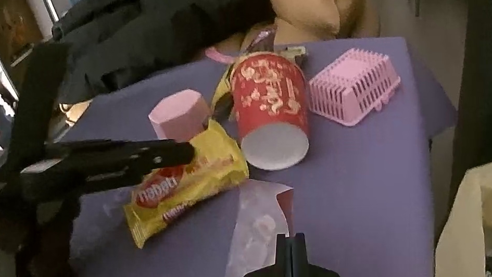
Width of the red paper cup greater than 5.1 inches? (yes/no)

no

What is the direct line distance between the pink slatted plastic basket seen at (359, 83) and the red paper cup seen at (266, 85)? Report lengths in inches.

Best guess: 3.2 inches.

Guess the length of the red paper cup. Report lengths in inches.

3.9 inches.

